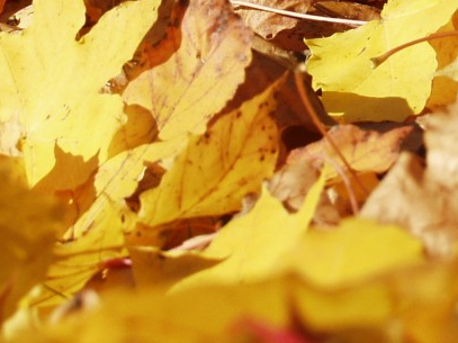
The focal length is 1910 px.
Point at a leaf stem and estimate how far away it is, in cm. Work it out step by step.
Position in the image: (297, 12)
Edges: (229, 1), (370, 21)
Size in pixels = √((370 - 229)² + (21 - 1)²) = 142 px
Physical size ≈ 5.7 cm
Depth = focal length · physical size / size in pixels = 1910 · 5.7 / 142 = 76.7 cm
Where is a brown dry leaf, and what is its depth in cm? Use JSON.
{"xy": [456, 171], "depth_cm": 54.2}
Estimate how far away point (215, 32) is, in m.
0.64
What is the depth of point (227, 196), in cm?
60.3
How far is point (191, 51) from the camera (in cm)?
64.5
